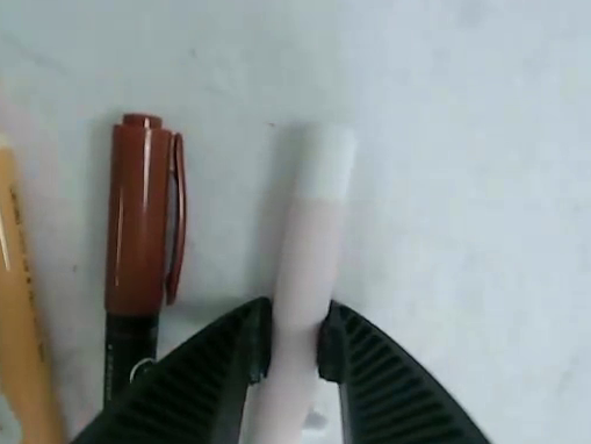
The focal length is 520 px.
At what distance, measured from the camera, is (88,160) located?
0.12 meters

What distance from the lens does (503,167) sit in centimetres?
12.8

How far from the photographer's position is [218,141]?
12.3 centimetres

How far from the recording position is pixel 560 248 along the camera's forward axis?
5.22 inches

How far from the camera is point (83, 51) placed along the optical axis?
11.7 centimetres

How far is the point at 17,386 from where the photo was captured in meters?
0.12

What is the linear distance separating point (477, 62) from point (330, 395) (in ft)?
0.30

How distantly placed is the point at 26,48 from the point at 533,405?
0.502 feet

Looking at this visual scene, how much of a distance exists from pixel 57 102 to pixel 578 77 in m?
0.12

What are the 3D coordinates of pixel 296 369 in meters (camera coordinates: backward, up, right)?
(-0.128, -0.036, 0.000)

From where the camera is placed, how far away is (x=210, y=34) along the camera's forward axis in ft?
0.39

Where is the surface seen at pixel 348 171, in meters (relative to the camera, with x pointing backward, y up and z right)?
(-0.126, 0.012, 0.013)

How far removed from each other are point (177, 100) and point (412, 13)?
5.7 cm

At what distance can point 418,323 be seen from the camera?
5.34 inches

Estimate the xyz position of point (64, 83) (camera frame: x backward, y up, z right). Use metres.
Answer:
(-0.118, 0.031, -0.051)

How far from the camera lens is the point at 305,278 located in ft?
0.42

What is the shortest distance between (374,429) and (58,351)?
8.5cm
